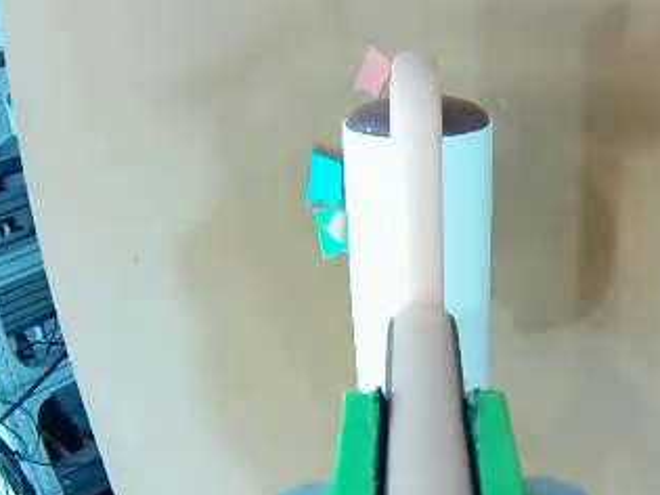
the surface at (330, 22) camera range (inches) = 11.9
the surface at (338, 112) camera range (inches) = 12.4
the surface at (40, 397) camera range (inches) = 61.0
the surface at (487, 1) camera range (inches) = 9.6
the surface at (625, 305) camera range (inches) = 9.4
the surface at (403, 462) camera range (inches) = 5.1
